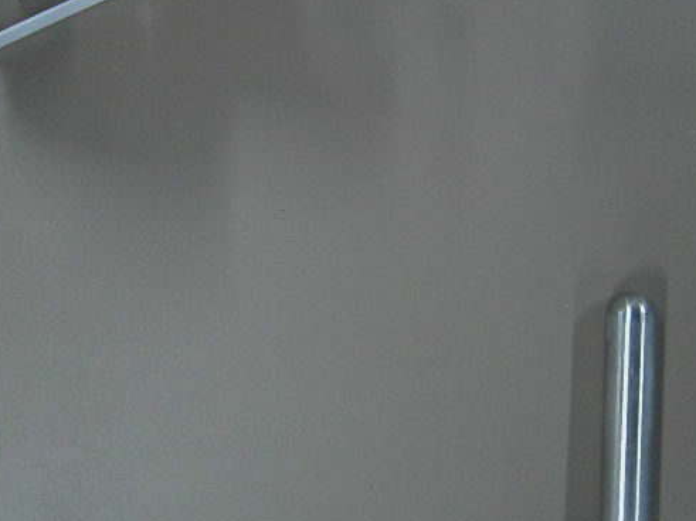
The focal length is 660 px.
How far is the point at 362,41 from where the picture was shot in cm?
32.8

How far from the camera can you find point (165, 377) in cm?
35.5

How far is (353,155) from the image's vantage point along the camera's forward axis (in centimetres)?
33.6

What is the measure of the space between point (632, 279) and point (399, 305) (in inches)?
4.85

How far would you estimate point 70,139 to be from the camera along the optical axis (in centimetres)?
34.0

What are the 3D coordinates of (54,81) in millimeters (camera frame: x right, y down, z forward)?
(-148, -91, 336)

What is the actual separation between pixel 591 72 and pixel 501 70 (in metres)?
0.05

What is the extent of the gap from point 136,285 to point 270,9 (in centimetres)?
15.7

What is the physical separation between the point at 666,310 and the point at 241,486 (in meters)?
0.24

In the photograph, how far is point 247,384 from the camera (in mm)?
354

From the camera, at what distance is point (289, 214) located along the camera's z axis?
1.119ft

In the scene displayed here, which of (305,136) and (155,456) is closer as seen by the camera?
(305,136)

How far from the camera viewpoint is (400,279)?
0.34m

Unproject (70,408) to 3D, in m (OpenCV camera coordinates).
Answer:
(-0.147, 0.078, 0.359)

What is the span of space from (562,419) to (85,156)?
0.28 meters

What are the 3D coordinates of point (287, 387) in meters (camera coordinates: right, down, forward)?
(-0.032, 0.067, 0.354)

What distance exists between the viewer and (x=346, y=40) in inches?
12.94

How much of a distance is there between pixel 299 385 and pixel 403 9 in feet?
0.66

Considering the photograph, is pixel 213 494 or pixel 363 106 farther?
pixel 213 494

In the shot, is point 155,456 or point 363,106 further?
point 155,456

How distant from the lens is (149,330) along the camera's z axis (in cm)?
35.2
